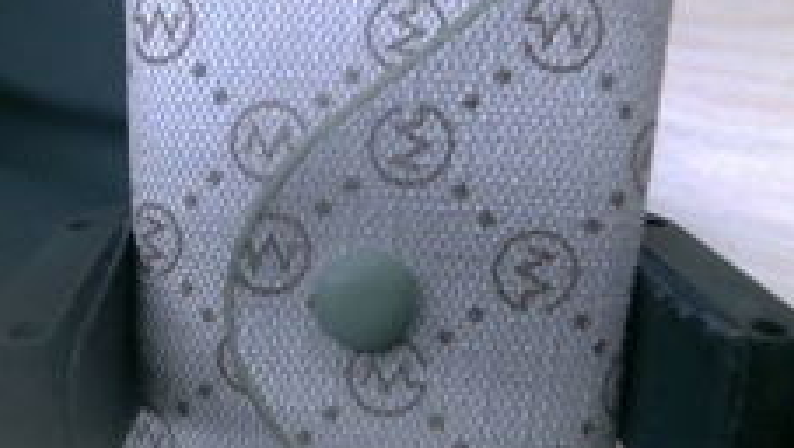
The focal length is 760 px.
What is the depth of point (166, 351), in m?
0.082
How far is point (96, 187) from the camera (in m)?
0.234
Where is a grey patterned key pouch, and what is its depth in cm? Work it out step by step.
Location: (390, 278)
Endpoints: (133, 234), (637, 242)
Size in the image = √((637 − 133)² + (242 − 234)²) = 504 px
True size ≈ 5.2 cm
Depth = focal length × true size ÷ size in the image = 760 × 5.2 ÷ 504 = 7.8 cm
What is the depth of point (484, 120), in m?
0.071
